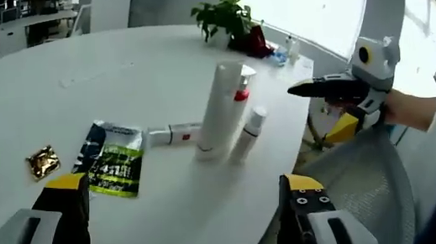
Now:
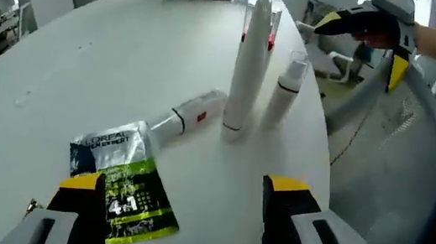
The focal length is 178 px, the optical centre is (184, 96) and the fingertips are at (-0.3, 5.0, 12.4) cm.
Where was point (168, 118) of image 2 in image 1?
[163, 131]
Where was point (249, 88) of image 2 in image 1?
[216, 124]
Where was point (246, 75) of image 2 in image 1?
[213, 113]
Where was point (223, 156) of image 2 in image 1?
[193, 170]
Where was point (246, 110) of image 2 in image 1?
[215, 140]
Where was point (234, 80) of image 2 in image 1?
[206, 115]
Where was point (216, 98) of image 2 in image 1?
[199, 127]
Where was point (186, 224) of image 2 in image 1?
[147, 197]
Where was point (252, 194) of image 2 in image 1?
[205, 203]
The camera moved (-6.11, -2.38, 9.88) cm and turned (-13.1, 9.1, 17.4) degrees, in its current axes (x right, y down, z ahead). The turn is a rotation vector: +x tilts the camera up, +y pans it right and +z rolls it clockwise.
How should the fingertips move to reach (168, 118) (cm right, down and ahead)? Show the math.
Same point in image 1: (163, 131)
Lens distortion: small
Without the rotation = (163, 131) rotated by (13.1, -9.1, -17.4) degrees = (140, 100)
Parallax in x = 140 − 168 = -28 px
Pixels from centre = 140 − 184 = -44 px
Depth = (focal length × move right − pixels from centre × move ahead) ÷ parallax = (178 × (-6.11) − (-44) × 9.88) ÷ (-28) = (-1087.58 − (-434.72)) ÷ (-28) = -652.86 ÷ (-28) = 23.3 cm
Right of the camera = (x − centre x) × depth ÷ focal length = (168 − 184) × 23.3 ÷ 178 = -2.1 cm
Down from the camera = (y − centre y) × depth ÷ focal length = (118 − 96) × 23.3 ÷ 178 = 2.9 cm
Offset = (right, down, depth) − fingertips = (-2.1, 2.9, 23.3) − (-0.3, 5.0, 12.4) = (-1.8, -2.1, 10.9) cm
Between the fingers? no
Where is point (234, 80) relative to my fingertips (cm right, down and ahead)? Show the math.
Same point in image 1: (206, 115)
Lens distortion: small
Without the rotation = (206, 115) rotated by (13.1, -9.1, -17.4) degrees = (176, 72)
Parallax in x = 176 − 234 = -58 px
Pixels from centre = 176 − 184 = -8 px
Depth = (focal length × move right − pixels from centre × move ahead) ÷ parallax = (178 × (-6.11) − (-8) × 9.88) ÷ (-58) = (-1087.58 − (-79.04)) ÷ (-58) = -1008.54 ÷ (-58) = 17.4 cm
Right of the camera ≈ 5.1 cm
Down from the camera ≈ -1.7 cm
Offset = (right, down, depth) − fingertips = (5.1, -1.7, 17.4) − (-0.3, 5.0, 12.4) = (5.4, -6.7, 5.0) cm
Between the fingers? no
